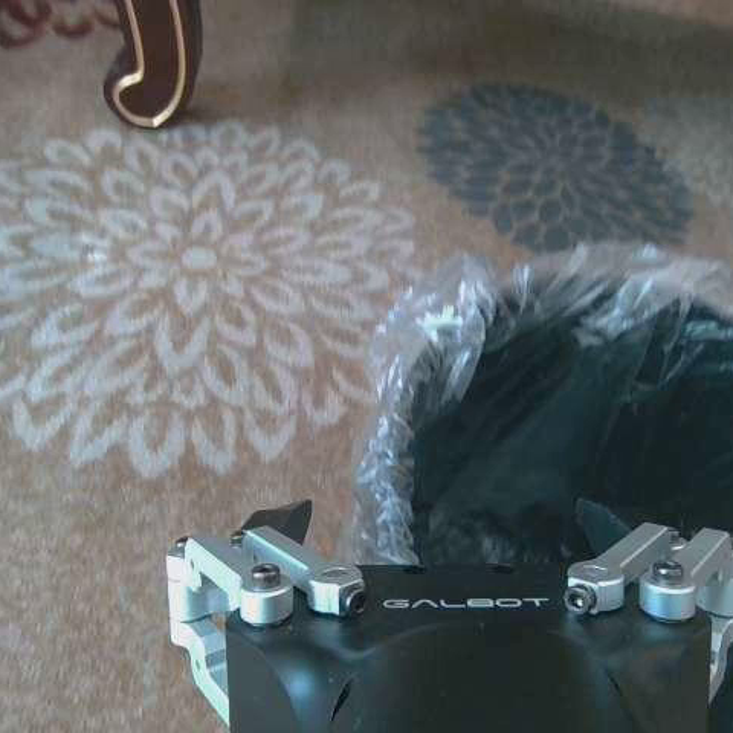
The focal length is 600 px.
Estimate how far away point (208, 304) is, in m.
0.532
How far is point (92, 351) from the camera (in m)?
0.480
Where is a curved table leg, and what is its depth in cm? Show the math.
Location: (148, 83)
Endpoints: (118, 56), (198, 67)
Span in pixels = sqrt((198 - 118)^2 + (67 - 56)^2) = 81 px
True span ≈ 8.3 cm
Distance = focal length * true span / span in pixels = 600 * 8.3 / 81 = 61.5 cm
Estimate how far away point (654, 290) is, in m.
0.262
